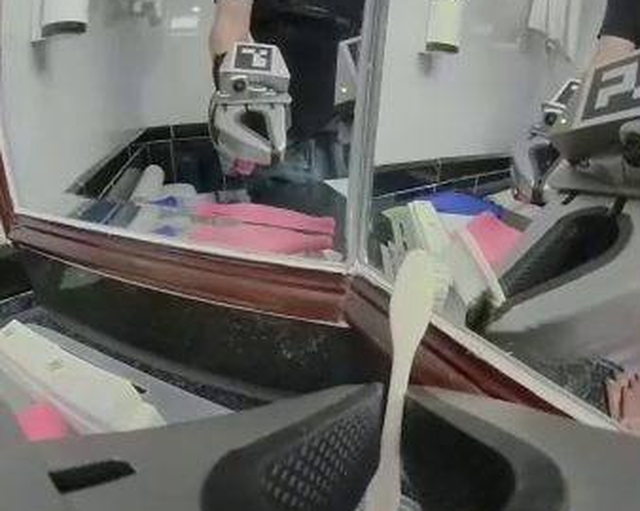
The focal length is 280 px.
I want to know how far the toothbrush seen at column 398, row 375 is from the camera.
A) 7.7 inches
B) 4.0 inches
B) 4.0 inches
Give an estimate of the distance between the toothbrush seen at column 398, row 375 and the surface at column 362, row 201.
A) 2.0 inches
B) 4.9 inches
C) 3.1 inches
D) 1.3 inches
C) 3.1 inches
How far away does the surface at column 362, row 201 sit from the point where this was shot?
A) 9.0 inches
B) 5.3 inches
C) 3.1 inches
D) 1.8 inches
B) 5.3 inches
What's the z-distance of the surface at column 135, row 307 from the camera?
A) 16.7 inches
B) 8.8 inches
B) 8.8 inches
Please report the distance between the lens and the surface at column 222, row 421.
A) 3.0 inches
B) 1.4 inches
A) 3.0 inches
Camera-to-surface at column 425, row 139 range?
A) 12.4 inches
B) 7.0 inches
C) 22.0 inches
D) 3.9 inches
C) 22.0 inches
